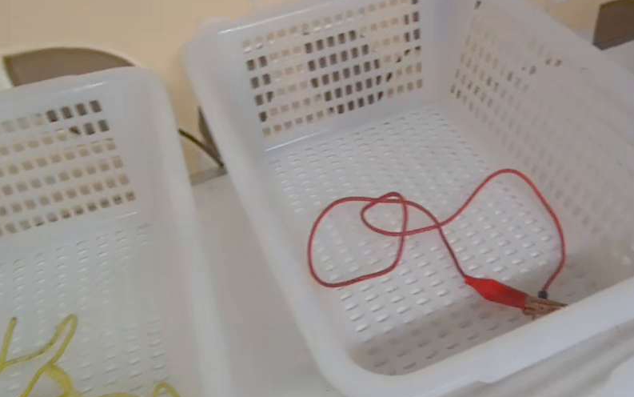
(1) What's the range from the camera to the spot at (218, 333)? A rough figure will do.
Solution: Approximately 24 cm.
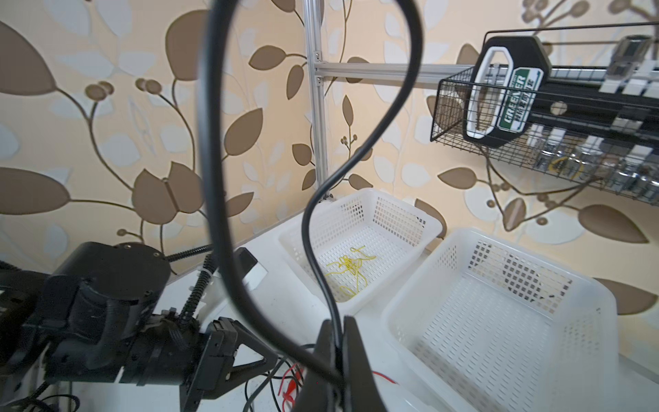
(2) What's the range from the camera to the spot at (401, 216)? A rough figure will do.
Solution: Approximately 65 cm.
